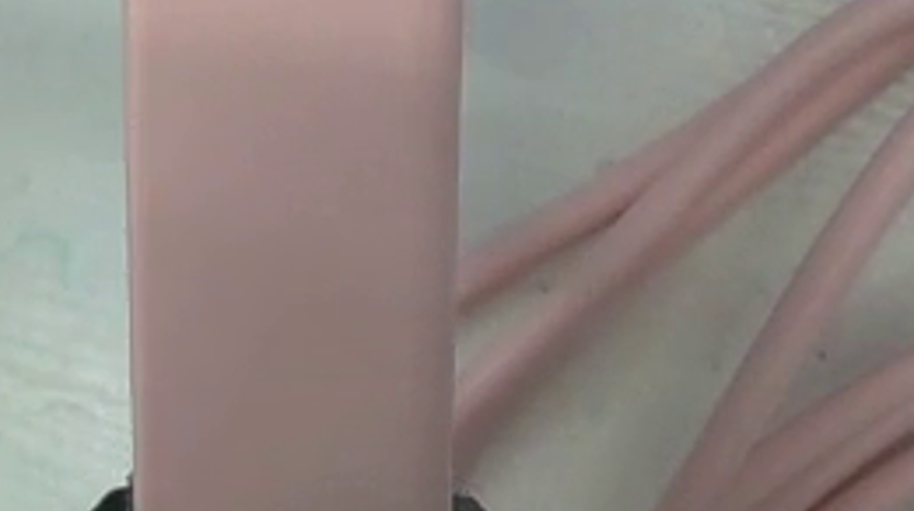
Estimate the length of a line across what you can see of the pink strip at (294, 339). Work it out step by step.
Physical span ≈ 2.5 cm
Edges: (134, 339), (449, 339)
Span in pixels = 449 − 134 = 315 px
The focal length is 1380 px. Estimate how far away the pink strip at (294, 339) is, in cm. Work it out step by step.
Distance = focal length × physical span / span in pixels = 1380 × 2.5 / 315 = 11.0 cm
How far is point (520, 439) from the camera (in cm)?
23.7
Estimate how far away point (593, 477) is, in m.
0.233
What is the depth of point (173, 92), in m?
0.108
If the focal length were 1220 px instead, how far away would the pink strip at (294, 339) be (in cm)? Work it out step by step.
Distance = focal length × physical span / span in pixels = 1220 × 2.5 / 315 = 9.7 cm
